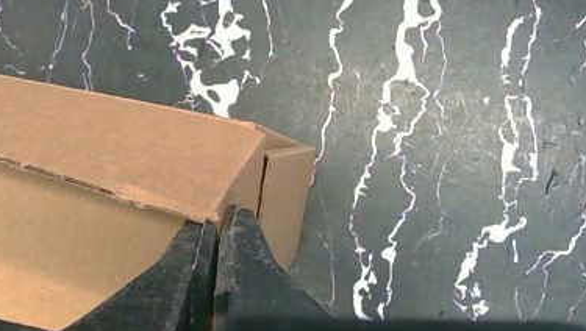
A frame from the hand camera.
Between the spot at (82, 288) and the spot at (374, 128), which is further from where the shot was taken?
the spot at (374, 128)
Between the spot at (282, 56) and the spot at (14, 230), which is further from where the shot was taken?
the spot at (282, 56)
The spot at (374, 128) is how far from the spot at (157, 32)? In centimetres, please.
13.2 centimetres
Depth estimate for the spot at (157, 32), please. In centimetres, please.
37.4 centimetres
